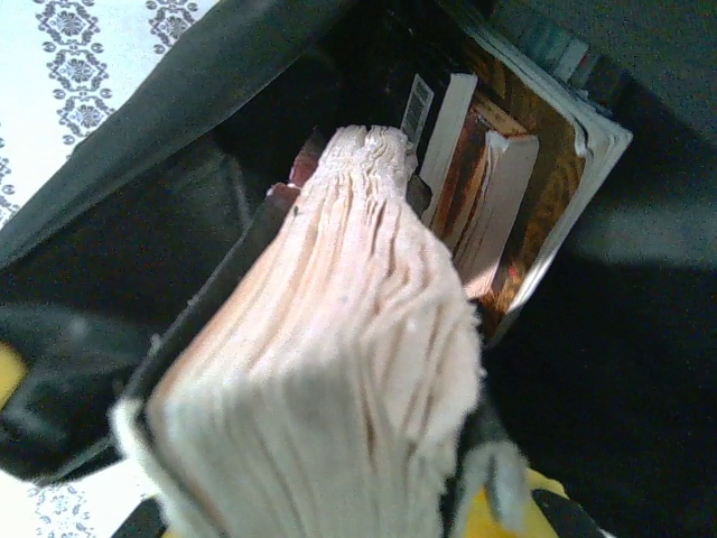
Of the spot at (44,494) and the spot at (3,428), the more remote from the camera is the spot at (44,494).
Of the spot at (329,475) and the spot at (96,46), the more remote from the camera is the spot at (96,46).
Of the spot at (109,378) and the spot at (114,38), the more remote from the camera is the spot at (114,38).
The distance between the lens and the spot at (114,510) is 62.4 cm.
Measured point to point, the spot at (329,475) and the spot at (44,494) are 72.3 cm apart.
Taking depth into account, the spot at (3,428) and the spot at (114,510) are 57.4 cm apart.
